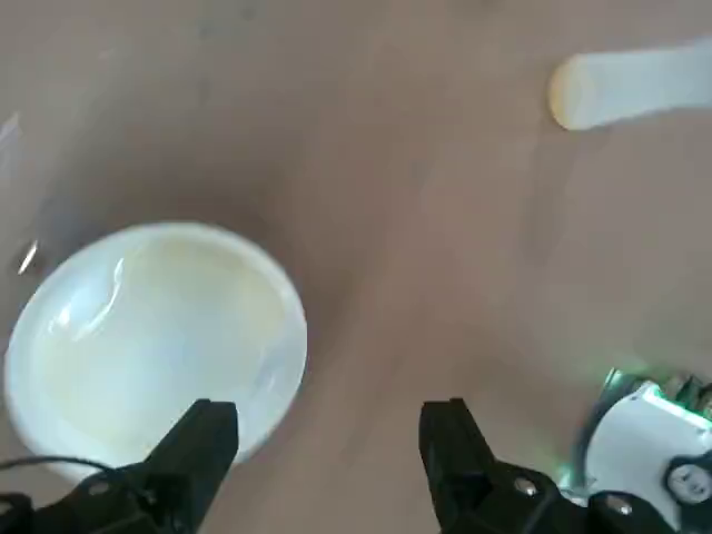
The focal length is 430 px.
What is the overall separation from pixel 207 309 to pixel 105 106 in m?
0.143

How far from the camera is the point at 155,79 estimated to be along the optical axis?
267 mm

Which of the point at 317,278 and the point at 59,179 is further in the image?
the point at 317,278

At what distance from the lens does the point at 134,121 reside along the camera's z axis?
10.50 inches

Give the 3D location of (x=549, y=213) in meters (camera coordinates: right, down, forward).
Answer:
(0.200, -0.062, 0.453)

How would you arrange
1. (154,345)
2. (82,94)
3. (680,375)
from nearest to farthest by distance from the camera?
(82,94), (154,345), (680,375)

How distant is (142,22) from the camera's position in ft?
0.848

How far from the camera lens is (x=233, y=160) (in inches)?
11.75

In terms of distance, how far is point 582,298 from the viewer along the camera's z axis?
50.9 centimetres

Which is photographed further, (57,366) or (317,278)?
(317,278)

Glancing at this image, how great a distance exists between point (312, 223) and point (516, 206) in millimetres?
218

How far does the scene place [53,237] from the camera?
259 millimetres

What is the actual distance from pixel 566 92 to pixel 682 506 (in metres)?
0.466

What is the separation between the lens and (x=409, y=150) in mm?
361

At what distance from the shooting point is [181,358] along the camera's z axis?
1.002 ft

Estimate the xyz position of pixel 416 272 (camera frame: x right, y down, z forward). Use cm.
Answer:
(5.2, 0.0, 38.9)

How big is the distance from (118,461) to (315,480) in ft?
0.545

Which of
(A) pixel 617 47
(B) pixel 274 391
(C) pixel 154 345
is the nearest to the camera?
(C) pixel 154 345

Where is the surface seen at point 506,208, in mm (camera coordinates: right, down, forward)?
(146, -62, 424)

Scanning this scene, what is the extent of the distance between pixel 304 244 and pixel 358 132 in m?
0.097

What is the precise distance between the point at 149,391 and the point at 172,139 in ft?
0.567

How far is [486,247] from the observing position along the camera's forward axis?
422 mm

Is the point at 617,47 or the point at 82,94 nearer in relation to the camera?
the point at 82,94
